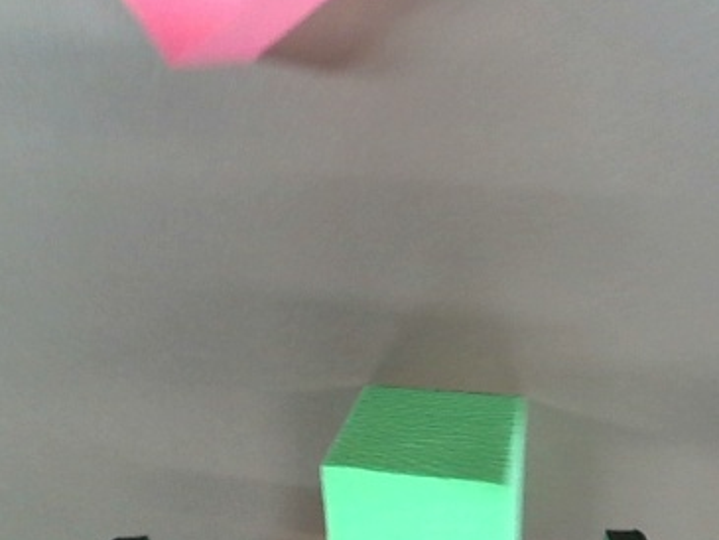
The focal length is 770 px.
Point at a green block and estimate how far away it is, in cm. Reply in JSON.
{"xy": [422, 468], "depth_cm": 23.6}
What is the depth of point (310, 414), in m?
0.296
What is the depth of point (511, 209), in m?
0.261
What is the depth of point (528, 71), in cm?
24.7
